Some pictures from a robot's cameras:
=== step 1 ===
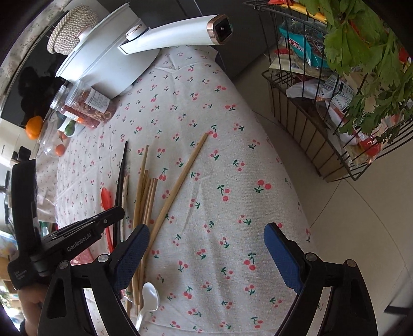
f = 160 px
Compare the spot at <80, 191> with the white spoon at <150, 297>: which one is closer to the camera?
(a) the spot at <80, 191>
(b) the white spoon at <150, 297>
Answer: (b)
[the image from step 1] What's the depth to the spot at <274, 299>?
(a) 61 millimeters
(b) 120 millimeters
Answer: (b)
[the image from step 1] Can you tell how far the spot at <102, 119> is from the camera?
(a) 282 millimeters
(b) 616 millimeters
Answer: (a)
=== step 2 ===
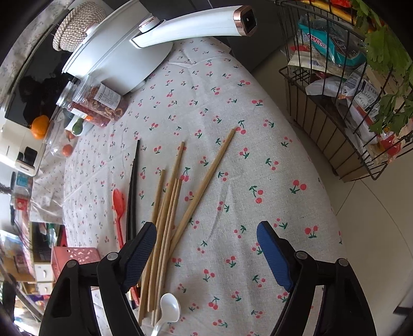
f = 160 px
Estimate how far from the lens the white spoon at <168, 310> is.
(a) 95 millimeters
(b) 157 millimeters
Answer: (b)
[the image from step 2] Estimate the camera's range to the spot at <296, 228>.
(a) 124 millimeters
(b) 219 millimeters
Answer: (a)
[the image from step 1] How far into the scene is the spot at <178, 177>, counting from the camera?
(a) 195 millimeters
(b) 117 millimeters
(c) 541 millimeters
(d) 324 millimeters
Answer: (a)
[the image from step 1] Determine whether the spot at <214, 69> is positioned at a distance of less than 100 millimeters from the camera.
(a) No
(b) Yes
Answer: (a)
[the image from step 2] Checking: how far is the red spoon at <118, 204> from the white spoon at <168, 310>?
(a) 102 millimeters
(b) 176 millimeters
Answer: (b)
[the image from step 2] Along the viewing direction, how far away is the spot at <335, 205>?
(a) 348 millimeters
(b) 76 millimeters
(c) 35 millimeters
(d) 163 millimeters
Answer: (a)
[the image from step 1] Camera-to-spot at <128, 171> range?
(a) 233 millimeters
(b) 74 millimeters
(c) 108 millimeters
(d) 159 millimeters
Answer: (a)
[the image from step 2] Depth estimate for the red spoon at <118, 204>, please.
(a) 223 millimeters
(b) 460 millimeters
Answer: (a)
